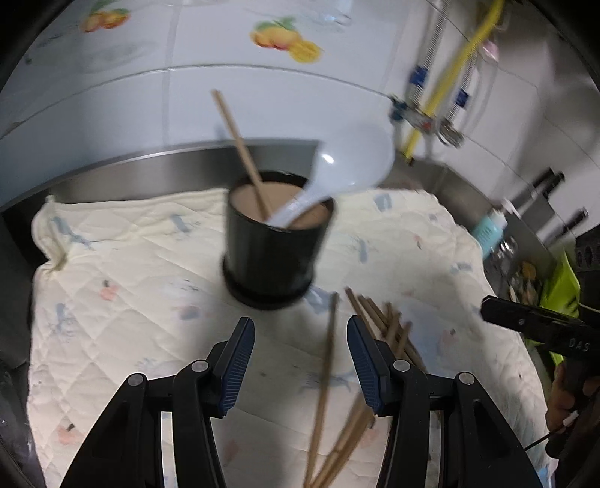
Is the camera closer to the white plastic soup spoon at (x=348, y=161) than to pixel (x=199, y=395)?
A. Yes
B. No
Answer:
B
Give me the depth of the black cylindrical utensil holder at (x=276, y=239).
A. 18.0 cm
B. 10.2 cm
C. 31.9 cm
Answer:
A
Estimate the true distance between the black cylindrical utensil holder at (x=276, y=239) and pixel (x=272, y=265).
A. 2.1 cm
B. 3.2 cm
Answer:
B
